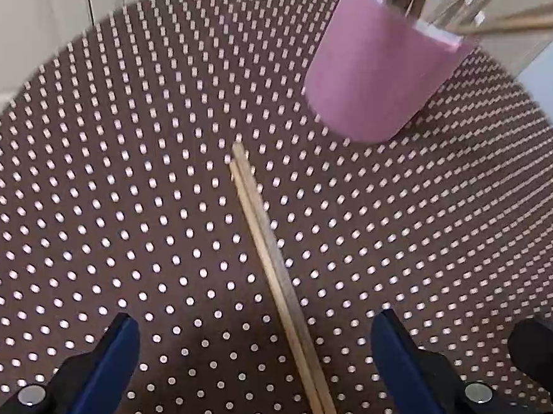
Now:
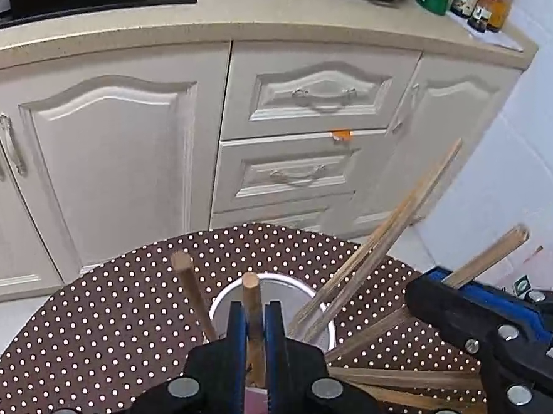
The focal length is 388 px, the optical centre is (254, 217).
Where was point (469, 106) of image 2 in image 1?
[547, 2]
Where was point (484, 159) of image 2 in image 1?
[552, 63]
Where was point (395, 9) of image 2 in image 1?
out of view
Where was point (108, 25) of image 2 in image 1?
out of view
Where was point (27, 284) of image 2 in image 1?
hidden
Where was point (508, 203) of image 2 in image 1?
out of view
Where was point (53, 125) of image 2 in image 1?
out of view
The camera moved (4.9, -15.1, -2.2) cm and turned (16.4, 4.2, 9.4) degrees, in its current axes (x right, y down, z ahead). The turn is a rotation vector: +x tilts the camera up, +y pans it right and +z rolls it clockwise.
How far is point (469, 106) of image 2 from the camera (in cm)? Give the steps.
In image 1: (547, 2)
Lens distortion: too large to triangulate
Depth ~ 86.8 cm
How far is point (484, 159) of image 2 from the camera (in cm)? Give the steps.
In image 1: (552, 63)
Lens distortion: too large to triangulate
Depth ~ 101.9 cm
